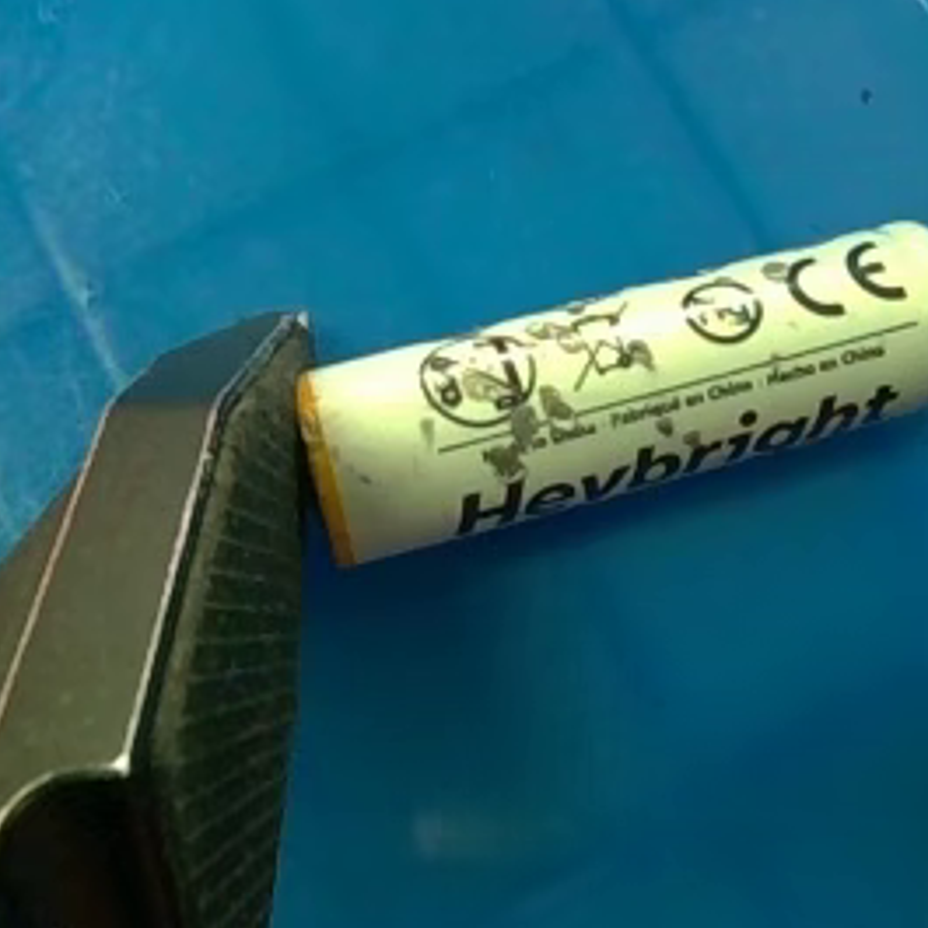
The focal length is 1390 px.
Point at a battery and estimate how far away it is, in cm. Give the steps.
Pixel: (632, 386)
Endpoints: (618, 293), (667, 479)
Span in pixels = sqrt((667 - 618)^2 + (479 - 293)^2) = 192 px
Actual span: about 1.4 cm
Depth = focal length * actual span / span in pixels = 1390 * 1.4 / 192 = 10.1 cm
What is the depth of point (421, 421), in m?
0.096
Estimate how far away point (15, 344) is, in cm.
10.7
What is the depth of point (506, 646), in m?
0.102
